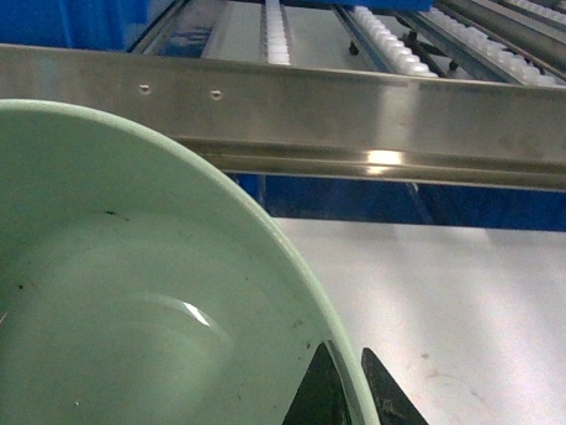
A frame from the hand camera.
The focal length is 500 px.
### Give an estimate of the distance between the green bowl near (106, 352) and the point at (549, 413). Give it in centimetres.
41.0 cm

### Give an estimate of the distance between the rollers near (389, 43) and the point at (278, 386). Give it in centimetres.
65.5 cm

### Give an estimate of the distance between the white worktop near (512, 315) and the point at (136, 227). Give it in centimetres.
46.2 cm

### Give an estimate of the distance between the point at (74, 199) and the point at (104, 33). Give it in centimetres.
35.3 cm

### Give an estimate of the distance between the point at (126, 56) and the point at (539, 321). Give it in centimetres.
44.9 cm

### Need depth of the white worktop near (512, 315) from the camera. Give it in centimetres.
47.7 cm

